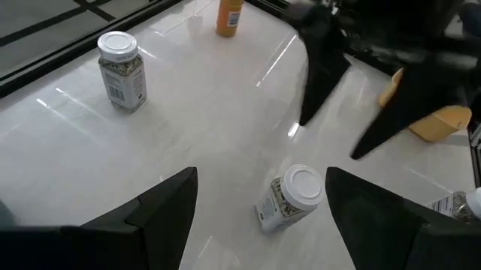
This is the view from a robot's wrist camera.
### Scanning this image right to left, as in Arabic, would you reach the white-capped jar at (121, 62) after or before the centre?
after

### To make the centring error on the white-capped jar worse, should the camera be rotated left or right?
right

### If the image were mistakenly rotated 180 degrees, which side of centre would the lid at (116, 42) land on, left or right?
right

